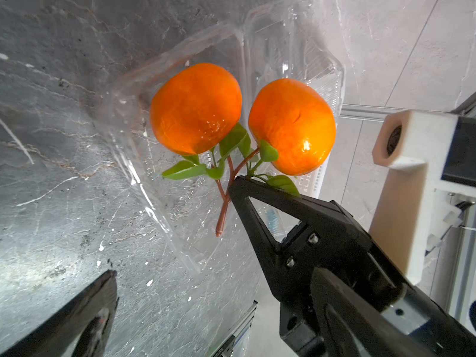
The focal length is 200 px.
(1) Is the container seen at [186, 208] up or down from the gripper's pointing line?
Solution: down
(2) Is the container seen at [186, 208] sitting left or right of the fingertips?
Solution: left
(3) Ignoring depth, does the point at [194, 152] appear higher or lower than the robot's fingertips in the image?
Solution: higher
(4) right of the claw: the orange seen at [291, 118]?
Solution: yes
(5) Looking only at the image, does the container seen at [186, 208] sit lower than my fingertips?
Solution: no
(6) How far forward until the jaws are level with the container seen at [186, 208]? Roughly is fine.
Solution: roughly 14cm
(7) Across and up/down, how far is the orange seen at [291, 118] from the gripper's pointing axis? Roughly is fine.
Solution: 5cm to the right, 6cm up
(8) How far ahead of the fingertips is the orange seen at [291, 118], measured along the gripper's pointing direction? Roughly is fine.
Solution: roughly 6cm
